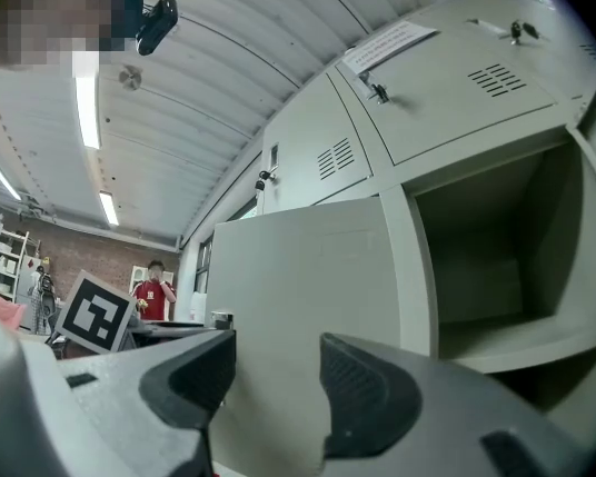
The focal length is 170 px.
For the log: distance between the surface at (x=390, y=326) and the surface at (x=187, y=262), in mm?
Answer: 3934 millimetres
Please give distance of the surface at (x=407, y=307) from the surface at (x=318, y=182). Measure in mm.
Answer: 234 millimetres
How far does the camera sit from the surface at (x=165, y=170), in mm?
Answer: 1803 millimetres
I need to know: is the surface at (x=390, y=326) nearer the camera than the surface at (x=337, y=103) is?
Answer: yes
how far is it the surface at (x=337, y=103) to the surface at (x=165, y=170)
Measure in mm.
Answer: 2465 millimetres
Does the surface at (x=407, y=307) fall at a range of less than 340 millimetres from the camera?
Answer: yes
